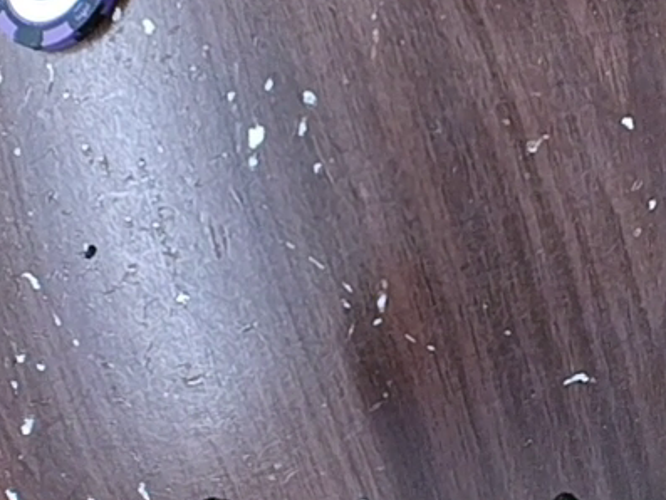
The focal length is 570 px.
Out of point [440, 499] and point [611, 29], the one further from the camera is point [440, 499].
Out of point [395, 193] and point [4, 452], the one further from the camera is point [4, 452].
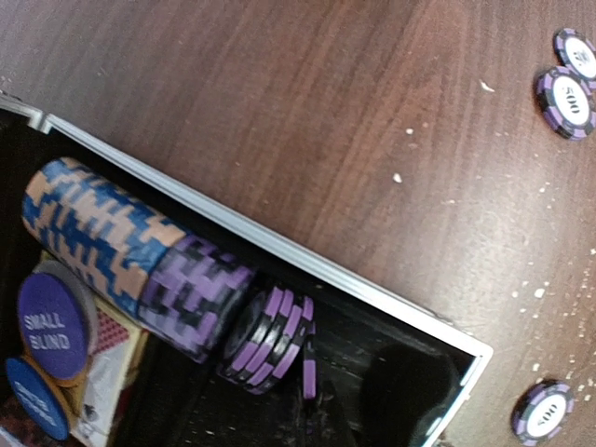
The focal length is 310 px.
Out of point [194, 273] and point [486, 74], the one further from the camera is point [486, 74].
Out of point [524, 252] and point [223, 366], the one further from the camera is point [524, 252].
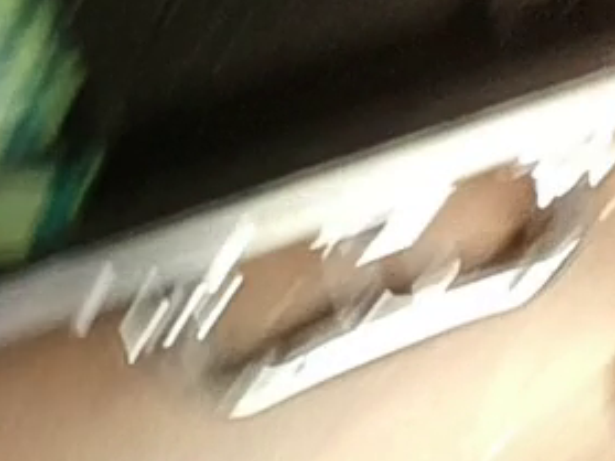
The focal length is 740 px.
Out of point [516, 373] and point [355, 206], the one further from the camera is point [516, 373].
